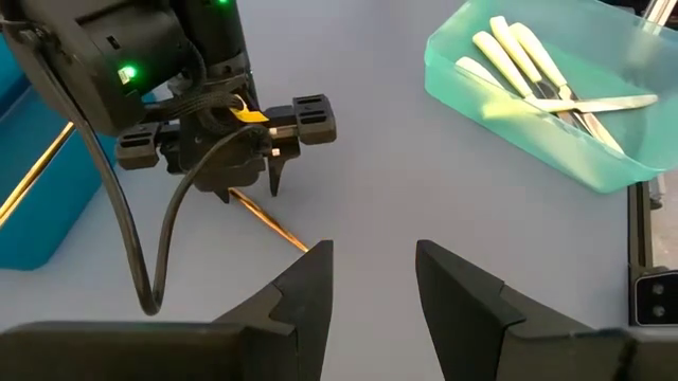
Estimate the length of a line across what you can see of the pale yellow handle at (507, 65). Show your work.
Physical size: about 10.9 cm
Edge pixels: (478, 33), (533, 95)
Size in the image = sqrt((533 - 478)^2 + (95 - 33)^2) = 83 px
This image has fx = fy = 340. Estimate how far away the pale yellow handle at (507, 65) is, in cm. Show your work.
Distance from the camera = focal length * physical size / size in the image = 340 * 10.9 / 83 = 44.7 cm
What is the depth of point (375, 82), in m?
0.444
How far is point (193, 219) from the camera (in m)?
0.374
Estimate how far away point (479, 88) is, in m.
0.364
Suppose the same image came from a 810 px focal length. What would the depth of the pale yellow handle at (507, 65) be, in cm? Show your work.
Distance from the camera = focal length * physical size / size in the image = 810 * 10.9 / 83 = 106.4 cm
